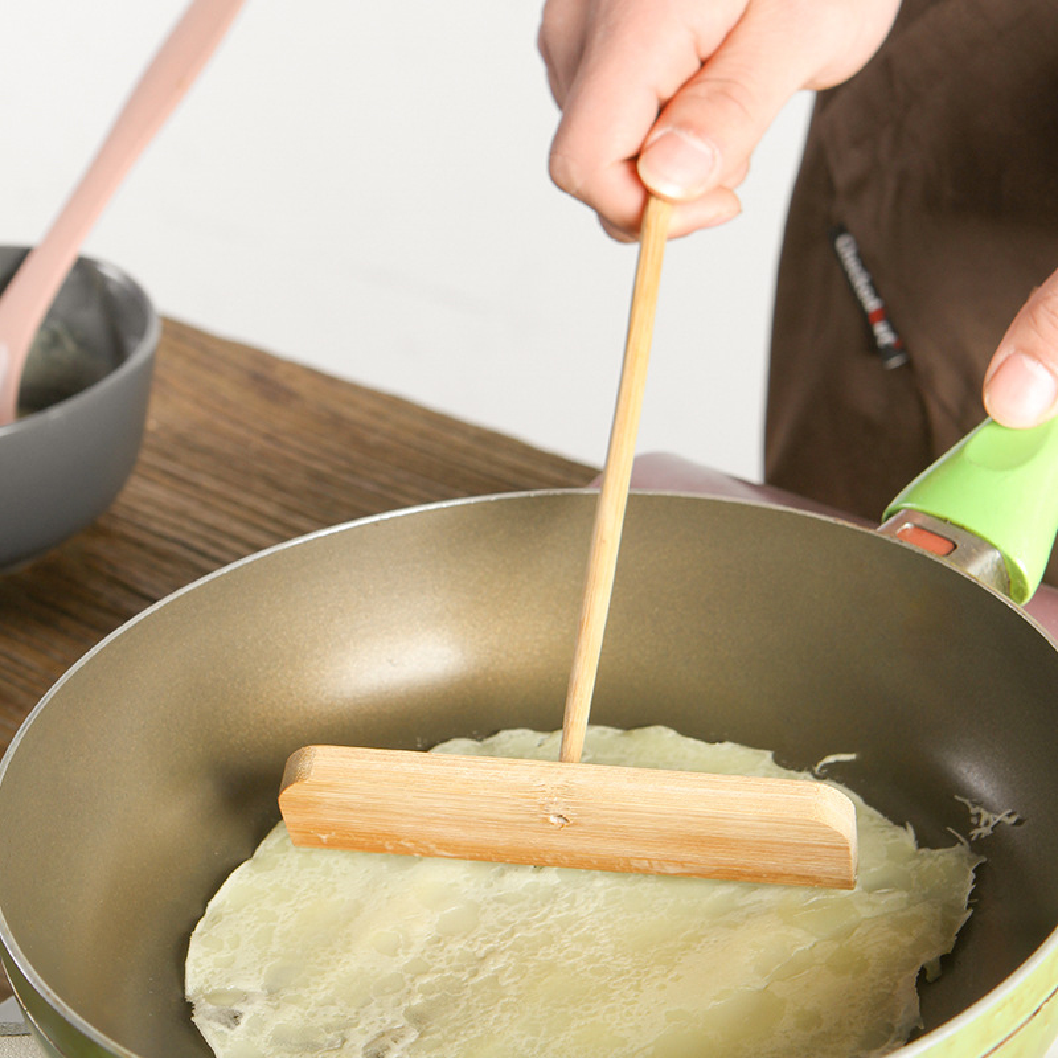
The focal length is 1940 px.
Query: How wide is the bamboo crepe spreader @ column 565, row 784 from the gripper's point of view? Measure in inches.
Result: roughly 4.7in
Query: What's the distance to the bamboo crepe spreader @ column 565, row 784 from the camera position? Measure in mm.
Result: roughly 407mm
